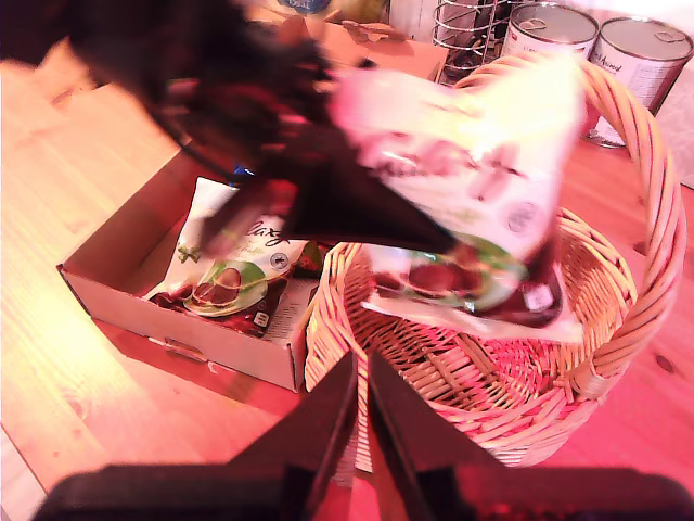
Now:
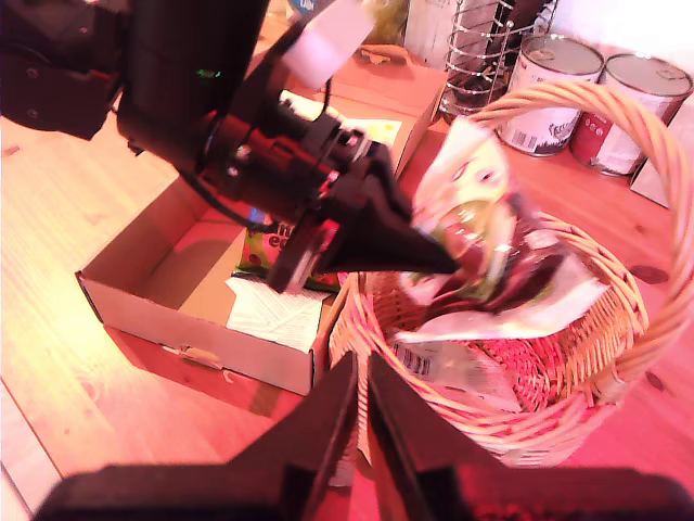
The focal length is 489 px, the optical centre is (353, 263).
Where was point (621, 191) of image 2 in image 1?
[622, 163]
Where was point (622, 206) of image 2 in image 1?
[623, 179]
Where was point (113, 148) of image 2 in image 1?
[91, 150]
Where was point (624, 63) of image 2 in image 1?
[619, 28]
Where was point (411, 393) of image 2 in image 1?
on the gripper
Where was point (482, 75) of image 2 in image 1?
[471, 49]
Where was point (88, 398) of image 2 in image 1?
[76, 417]
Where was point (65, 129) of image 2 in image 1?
moved
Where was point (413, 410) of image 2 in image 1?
on the gripper
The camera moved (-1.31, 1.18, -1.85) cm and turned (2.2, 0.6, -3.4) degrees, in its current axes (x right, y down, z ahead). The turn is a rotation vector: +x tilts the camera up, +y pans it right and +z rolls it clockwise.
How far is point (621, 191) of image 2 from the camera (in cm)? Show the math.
Same point in image 1: (622, 163)
Lens distortion: small
Corrected for the turn = (622, 163) rotated by (-2.2, -0.6, 3.4) degrees = (618, 199)
Shift in y = 199 − 191 = 8 px, too small to triangulate
Depth ≈ 60.6 cm
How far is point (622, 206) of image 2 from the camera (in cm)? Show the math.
Same point in image 1: (623, 179)
Lens distortion: small
Corrected for the turn = (623, 179) rotated by (-2.2, -0.6, 3.4) degrees = (619, 214)
Shift in y = 214 − 206 = 8 px, too small to triangulate
Depth ≈ 58.6 cm
